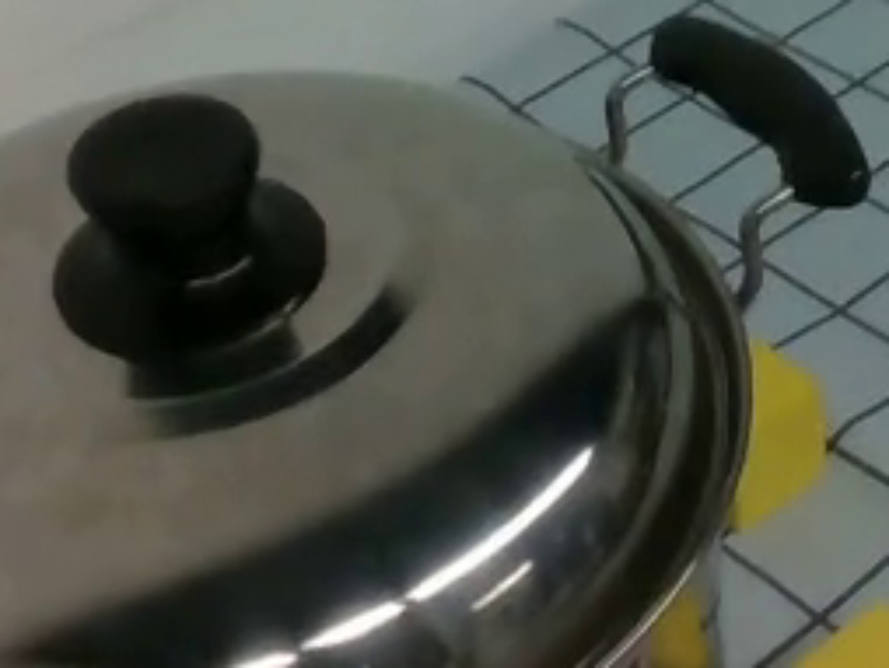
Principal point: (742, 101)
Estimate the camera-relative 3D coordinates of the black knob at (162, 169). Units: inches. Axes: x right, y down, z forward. (-4.5, 0.5, 16.3)
